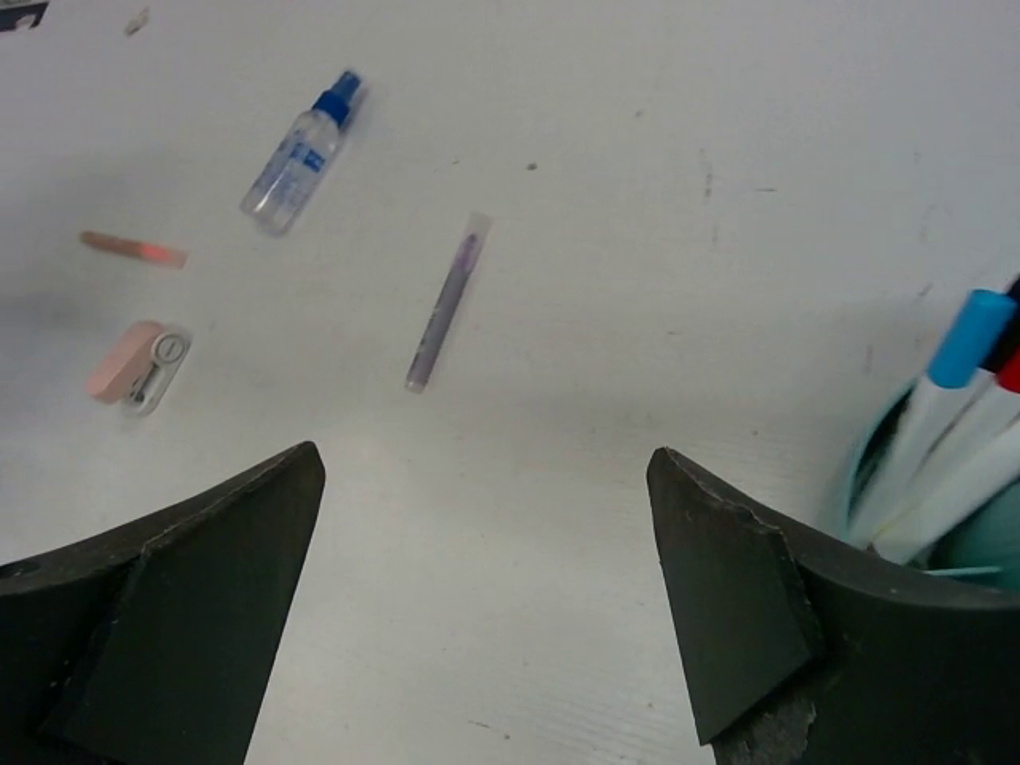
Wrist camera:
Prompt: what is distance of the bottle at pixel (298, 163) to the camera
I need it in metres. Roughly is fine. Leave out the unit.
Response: 0.44

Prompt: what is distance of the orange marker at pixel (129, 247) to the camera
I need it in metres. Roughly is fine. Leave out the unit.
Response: 0.50

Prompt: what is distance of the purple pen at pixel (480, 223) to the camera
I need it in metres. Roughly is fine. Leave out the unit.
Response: 0.40

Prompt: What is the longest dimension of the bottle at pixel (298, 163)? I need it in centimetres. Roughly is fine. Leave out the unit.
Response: 13

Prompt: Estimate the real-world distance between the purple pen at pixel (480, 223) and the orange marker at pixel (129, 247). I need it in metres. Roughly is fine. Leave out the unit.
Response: 0.30

